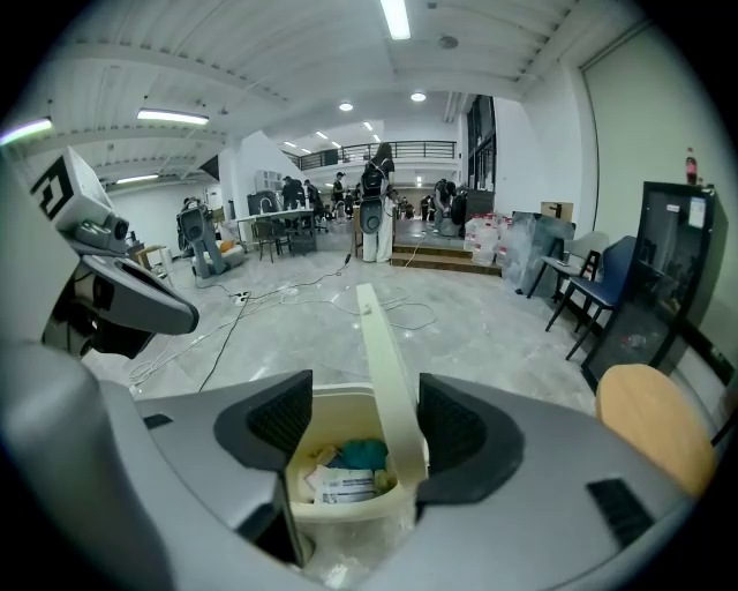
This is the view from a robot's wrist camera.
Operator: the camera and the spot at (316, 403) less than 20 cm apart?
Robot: Nope
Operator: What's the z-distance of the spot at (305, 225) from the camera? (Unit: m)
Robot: 3.214 m
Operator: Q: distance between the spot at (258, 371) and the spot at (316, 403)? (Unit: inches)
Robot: 27.0 in
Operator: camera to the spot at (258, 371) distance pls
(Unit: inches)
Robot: 30.4 in
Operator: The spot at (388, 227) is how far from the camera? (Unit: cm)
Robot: 218.3 cm
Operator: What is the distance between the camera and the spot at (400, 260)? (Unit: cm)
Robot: 221.8 cm
